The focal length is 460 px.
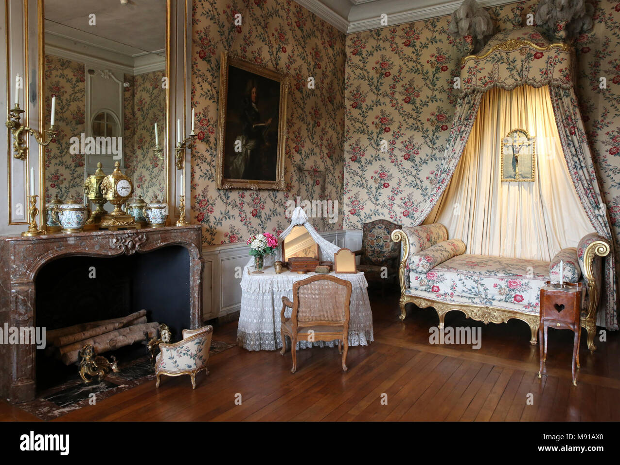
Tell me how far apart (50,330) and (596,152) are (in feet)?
20.1

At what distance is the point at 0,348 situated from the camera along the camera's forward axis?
3.16 metres

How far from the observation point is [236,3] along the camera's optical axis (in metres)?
5.14

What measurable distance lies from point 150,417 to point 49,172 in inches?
77.6

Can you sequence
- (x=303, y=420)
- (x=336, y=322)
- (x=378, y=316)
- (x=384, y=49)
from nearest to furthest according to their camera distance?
(x=303, y=420) < (x=336, y=322) < (x=378, y=316) < (x=384, y=49)

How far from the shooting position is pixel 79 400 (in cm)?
325

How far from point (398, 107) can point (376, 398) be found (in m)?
4.79

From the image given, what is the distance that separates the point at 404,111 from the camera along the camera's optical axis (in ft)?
22.5

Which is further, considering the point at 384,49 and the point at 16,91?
the point at 384,49

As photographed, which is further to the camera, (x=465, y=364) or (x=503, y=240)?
(x=503, y=240)

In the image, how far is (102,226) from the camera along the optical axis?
12.2 ft

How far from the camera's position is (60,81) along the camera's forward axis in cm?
354

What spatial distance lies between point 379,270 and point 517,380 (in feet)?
9.73

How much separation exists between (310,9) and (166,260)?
13.5 ft

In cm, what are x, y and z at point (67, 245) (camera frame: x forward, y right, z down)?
(329, -173, 10)

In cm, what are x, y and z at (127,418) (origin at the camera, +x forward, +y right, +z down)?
(299, -118, 121)

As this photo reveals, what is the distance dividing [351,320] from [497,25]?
4.45 meters

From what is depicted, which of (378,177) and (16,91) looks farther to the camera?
(378,177)

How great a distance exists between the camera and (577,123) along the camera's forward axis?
16.4 ft

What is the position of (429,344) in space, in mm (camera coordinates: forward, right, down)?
(4593, 1187, 1112)

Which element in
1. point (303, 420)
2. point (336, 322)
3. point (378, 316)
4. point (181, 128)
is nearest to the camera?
point (303, 420)

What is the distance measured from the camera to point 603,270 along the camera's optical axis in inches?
191

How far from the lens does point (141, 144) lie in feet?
13.9
